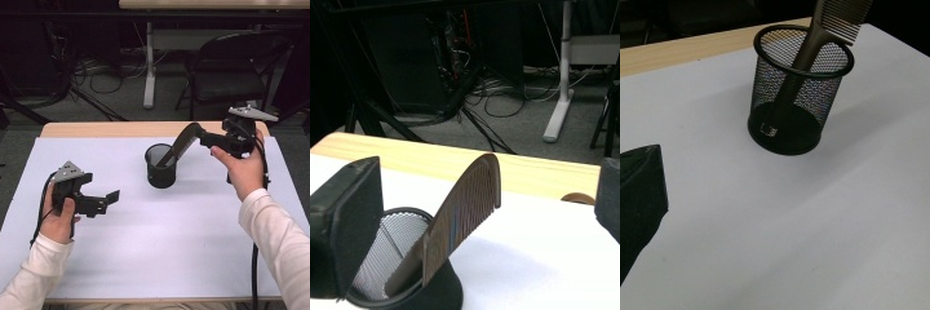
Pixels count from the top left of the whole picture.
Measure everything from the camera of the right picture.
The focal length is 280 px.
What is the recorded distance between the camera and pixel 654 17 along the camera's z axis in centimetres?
95.2

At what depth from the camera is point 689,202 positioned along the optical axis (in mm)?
238

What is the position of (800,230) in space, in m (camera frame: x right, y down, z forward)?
(0.021, 0.064, 0.236)

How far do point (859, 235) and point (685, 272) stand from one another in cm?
14.4

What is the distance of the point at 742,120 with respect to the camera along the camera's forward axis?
31.8cm

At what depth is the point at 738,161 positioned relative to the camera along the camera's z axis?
27.6cm

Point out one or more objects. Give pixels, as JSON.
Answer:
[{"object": "round black wire-mesh cup", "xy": [798, 97]}]

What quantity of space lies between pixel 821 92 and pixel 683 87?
0.183 meters

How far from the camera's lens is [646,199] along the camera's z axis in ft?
0.265

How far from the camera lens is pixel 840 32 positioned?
26.1 centimetres

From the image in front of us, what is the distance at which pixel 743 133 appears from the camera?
11.94 inches

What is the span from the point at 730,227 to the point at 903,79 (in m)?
0.372

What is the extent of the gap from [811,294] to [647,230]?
0.520 ft

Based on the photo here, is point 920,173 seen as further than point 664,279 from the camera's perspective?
Yes

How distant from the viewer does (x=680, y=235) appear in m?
0.217

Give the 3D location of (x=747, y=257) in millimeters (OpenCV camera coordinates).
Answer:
(-21, 78, 214)

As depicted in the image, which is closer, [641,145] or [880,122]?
[641,145]
